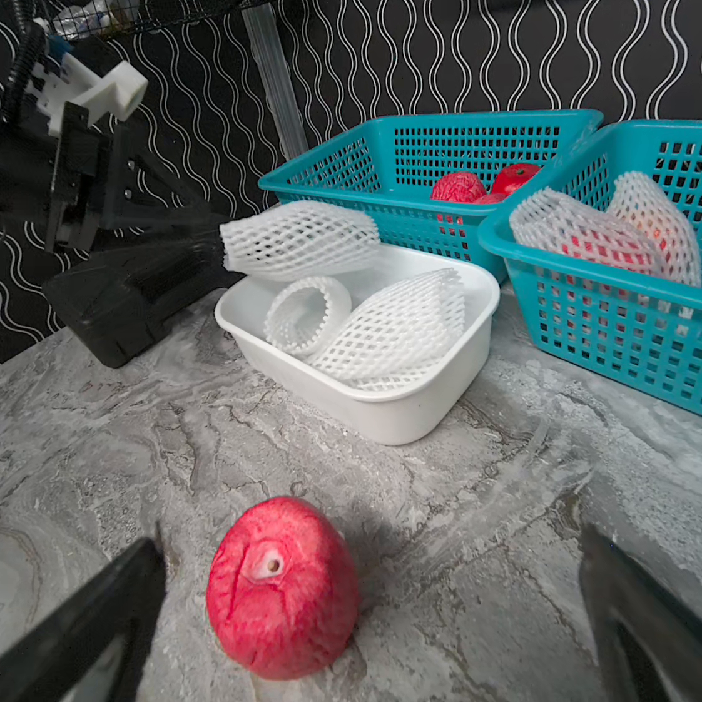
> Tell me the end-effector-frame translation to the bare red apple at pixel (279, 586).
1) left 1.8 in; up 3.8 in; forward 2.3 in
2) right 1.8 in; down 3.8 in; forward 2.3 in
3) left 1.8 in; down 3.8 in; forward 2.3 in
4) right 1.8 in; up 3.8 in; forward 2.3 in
3) left 1.8 in; down 3.8 in; forward 2.3 in
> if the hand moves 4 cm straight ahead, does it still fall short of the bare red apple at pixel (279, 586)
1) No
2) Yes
2) Yes
